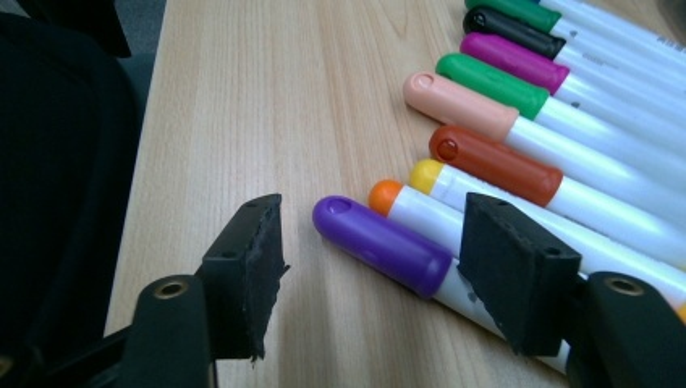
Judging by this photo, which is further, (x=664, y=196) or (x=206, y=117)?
(x=206, y=117)

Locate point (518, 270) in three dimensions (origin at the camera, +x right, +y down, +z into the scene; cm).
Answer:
(3.5, 1.5, 7.0)

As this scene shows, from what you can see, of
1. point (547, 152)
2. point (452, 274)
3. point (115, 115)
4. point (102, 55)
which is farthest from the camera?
point (102, 55)

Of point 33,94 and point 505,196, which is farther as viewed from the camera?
point 33,94

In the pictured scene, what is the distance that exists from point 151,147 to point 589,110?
183 mm

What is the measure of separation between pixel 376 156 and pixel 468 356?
0.262 ft

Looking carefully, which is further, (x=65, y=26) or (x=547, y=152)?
(x=65, y=26)

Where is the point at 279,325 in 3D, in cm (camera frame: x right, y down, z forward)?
(-2.0, 4.3, 11.4)

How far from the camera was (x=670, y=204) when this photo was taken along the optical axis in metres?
0.12

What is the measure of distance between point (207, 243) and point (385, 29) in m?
0.14

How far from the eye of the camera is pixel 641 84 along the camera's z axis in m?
0.15

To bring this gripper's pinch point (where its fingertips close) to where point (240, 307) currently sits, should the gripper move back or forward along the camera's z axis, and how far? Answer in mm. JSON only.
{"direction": "back", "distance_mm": 46}

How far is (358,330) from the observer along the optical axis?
0.371ft

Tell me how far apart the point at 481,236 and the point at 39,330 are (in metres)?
0.15

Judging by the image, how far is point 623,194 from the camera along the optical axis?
0.12m

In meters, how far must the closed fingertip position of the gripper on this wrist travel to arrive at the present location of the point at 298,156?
0.05

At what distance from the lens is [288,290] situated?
0.391ft

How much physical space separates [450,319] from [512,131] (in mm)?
74

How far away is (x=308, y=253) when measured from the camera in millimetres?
126

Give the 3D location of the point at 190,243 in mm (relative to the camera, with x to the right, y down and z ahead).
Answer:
(-55, 18, 127)

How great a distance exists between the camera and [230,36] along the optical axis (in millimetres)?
180

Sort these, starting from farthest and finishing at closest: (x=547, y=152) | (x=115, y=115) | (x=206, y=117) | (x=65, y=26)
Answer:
(x=65, y=26) → (x=115, y=115) → (x=206, y=117) → (x=547, y=152)

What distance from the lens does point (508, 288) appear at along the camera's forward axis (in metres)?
0.07

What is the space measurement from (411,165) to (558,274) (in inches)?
3.32

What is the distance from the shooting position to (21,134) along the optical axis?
154 mm

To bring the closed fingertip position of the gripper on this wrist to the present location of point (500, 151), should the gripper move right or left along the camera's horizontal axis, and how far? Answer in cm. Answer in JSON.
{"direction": "right", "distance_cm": 4.9}

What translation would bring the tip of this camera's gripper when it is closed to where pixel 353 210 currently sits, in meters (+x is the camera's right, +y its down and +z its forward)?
(-0.005, -0.001, 0.004)
